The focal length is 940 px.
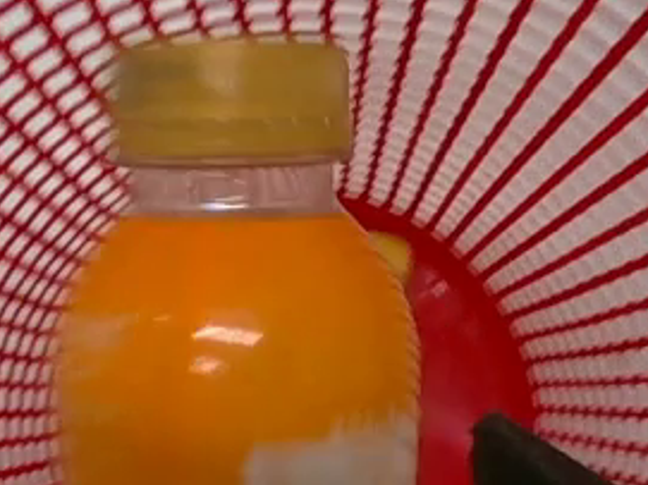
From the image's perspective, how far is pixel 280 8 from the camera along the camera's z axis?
23.9 centimetres

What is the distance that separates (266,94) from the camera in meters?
0.17

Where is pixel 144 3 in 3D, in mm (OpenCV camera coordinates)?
(-43, -56, 223)

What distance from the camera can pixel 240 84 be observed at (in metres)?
0.17

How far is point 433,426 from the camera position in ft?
1.07

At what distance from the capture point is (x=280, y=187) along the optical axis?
167mm

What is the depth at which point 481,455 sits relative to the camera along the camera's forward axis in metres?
0.14

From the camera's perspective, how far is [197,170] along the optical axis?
0.542 ft

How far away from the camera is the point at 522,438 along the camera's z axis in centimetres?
12.9

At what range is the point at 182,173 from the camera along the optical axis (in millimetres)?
166
